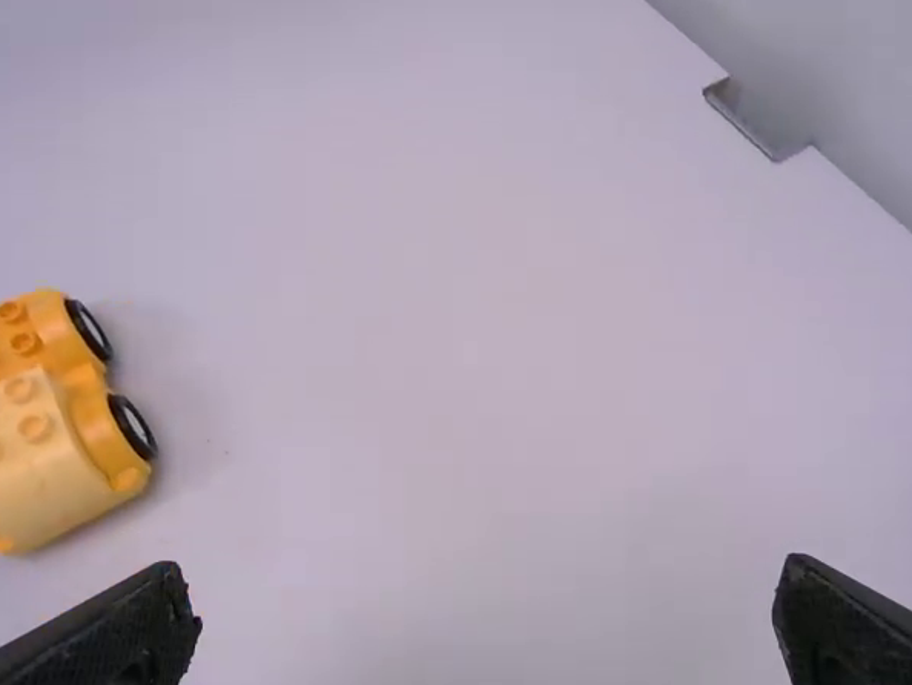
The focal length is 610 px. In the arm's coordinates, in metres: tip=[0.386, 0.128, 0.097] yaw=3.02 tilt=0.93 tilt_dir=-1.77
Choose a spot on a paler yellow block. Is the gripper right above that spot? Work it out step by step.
Paler yellow block: pixel (37, 456)
Where the gripper would land: (447, 642)
Gap right in the picture ≈ -0.134 m
Gap up in the picture ≈ 0.051 m
Picture right, in the arm's axes = (cos(yaw), sin(yaw)) = (cos(3.02), sin(3.02)) = (-0.993, 0.121)
Picture up, in the arm's axes = (-sin(yaw), cos(yaw)) = (-0.121, -0.993)
Move = gap right × picture right + gap up × picture up = -0.134 × (-0.993, 0.121) + 0.051 × (-0.121, -0.993) = (0.127, -0.067) m
New position = tip + move = (0.386, 0.128) + (0.127, -0.067) = (0.513, 0.061) m
Length of the move = √(0.127² + (-0.067)²) = 0.144 m
Lined up (within 0.02 m)? 0.144 ≥ 0.02, so no
